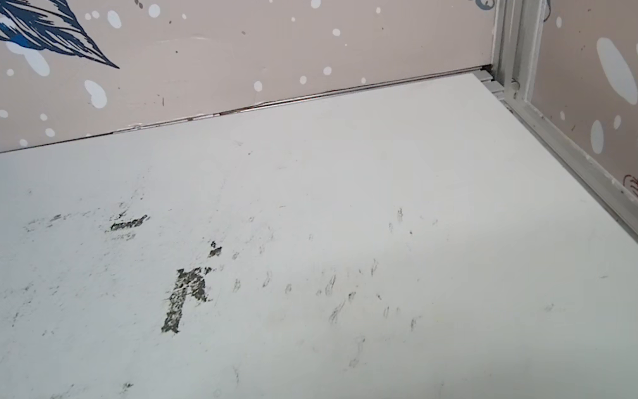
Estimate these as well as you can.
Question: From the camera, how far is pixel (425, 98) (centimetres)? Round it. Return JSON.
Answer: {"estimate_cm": 42}

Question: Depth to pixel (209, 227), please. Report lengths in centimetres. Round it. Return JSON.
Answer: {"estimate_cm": 32}

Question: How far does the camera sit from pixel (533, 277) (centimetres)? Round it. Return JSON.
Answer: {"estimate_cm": 24}

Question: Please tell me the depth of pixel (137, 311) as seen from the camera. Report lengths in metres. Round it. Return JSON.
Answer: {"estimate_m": 0.27}

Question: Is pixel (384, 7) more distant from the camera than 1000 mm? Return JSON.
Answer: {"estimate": false}

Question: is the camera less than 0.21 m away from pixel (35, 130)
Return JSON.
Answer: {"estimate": false}

